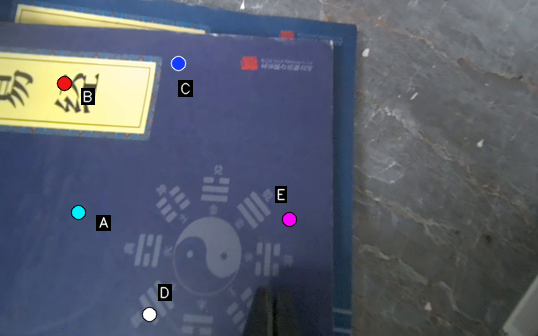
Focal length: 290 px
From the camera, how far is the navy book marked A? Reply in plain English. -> The navy book marked A lies at roughly 11.3 cm from the camera.
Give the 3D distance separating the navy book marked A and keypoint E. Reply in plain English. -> The 3D distance between the navy book marked A and keypoint E comes to 7.9 cm.
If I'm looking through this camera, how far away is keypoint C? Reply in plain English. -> The distance between the lens and keypoint C is 12.3 cm.
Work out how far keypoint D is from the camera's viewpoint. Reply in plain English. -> In this image, the depth of keypoint D is roughly 10.6 cm.
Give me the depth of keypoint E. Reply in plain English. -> Along the camera's viewing axis, keypoint E is 11.1 cm out.
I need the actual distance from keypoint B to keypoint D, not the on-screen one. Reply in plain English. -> Going straight from keypoint B to keypoint D covers 9.3 cm.
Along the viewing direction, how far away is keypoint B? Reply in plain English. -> The distance between the lens and keypoint B is 12.3 cm.
